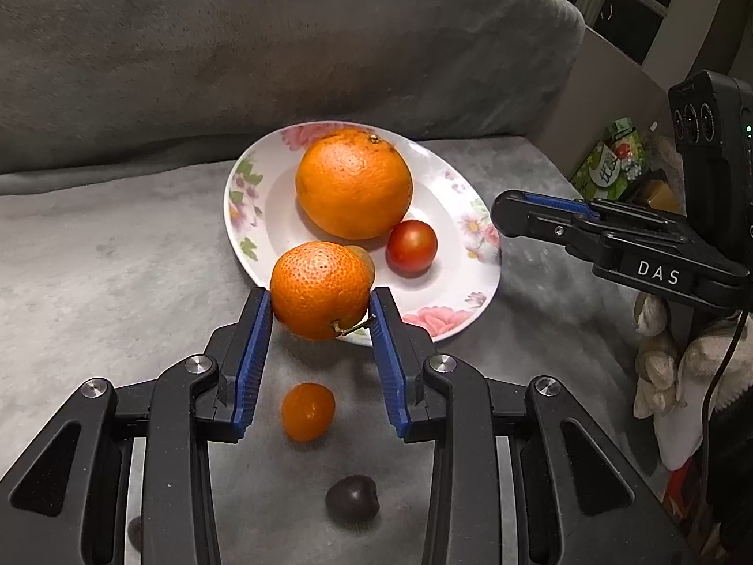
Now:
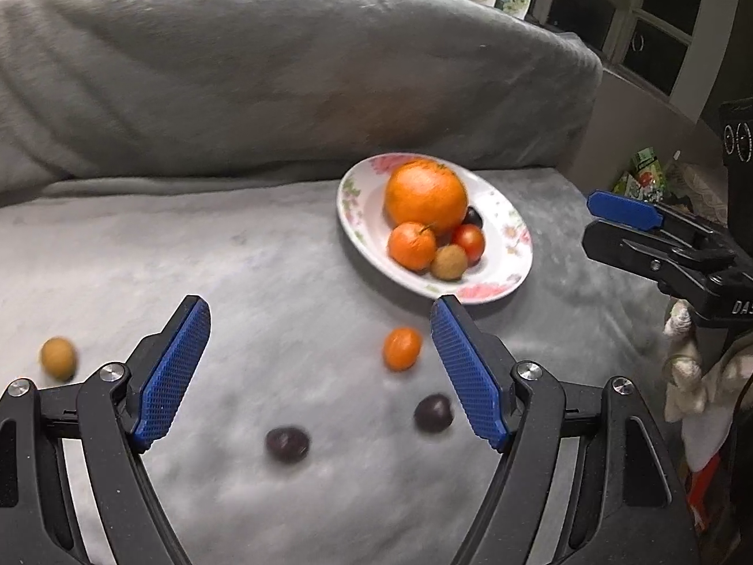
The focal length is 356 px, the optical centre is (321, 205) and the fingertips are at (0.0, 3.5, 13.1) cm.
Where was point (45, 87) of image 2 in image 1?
out of view
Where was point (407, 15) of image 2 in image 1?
out of view
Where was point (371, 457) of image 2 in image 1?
[268, 551]
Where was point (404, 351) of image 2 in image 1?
[309, 419]
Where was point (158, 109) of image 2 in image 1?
[3, 91]
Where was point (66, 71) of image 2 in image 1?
out of view
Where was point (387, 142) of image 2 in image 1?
[305, 107]
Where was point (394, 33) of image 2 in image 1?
out of view
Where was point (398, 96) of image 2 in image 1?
[315, 45]
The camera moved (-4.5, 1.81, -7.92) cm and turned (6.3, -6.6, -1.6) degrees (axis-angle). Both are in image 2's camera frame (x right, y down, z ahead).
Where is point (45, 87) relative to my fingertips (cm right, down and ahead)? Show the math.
Match in image 1: out of view, so can't triangulate
Depth ≈ 20.5 cm
Right of the camera ≈ -21.6 cm
Down from the camera ≈ -9.2 cm
Offset = (right, down, depth) - fingertips = (-21.6, -9.2, 20.5) - (0.0, 3.5, 13.1) = (-21.6, -12.7, 7.4) cm
Is that point where the fingertips would close? no
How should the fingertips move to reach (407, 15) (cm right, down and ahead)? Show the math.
Match in image 1: out of view, so can't triangulate
Depth ≈ 26.1 cm
Right of the camera ≈ 7.3 cm
Down from the camera ≈ -15.9 cm
Offset = (right, down, depth) - fingertips = (7.3, -15.9, 26.1) - (0.0, 3.5, 13.1) = (7.3, -19.4, 13.0) cm
Is that point where the fingertips would close? no
